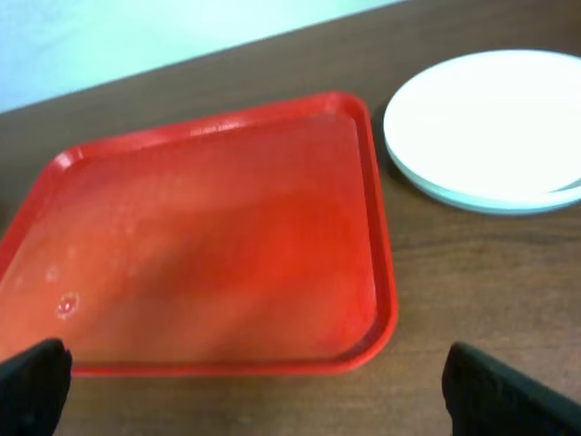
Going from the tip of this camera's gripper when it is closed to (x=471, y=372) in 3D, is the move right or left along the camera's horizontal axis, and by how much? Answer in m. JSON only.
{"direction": "right", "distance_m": 0.047}

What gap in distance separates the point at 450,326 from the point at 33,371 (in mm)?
253

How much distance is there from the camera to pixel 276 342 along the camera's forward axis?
0.287 metres

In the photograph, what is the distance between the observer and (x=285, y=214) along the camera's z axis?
36.1 cm

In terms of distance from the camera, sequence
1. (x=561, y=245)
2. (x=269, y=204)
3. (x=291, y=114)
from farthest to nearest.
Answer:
(x=291, y=114), (x=269, y=204), (x=561, y=245)

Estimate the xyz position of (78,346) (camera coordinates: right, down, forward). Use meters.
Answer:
(-0.181, 0.110, 0.319)

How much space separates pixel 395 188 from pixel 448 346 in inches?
5.61

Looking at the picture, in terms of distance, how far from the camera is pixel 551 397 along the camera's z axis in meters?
0.070

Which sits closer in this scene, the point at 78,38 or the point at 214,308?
the point at 214,308

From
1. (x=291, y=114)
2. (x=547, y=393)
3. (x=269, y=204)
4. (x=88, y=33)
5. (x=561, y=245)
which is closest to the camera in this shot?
(x=547, y=393)

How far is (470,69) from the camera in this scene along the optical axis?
39.8 cm

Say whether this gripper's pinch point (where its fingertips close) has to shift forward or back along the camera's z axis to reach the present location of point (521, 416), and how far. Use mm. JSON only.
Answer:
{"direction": "back", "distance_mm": 22}

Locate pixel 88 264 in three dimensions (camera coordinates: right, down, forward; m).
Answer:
(-0.201, 0.047, 0.375)

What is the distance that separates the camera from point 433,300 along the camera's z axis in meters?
0.282

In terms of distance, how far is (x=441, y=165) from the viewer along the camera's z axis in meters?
0.352

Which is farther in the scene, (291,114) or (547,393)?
(291,114)

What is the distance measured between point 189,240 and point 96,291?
0.099 metres

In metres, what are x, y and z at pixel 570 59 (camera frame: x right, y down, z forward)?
(0.245, -0.139, 0.366)

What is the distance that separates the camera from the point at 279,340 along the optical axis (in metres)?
0.287

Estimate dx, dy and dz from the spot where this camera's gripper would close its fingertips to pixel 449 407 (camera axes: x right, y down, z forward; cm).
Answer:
(4.6, 1.0, 0.2)

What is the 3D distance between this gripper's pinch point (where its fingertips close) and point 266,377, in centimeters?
19.4

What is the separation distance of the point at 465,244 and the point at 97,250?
0.338 m

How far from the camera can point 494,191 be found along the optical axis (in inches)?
11.51

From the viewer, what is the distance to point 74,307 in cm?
34.6

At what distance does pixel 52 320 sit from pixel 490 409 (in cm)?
37.2

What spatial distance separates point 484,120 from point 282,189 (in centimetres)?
19.5
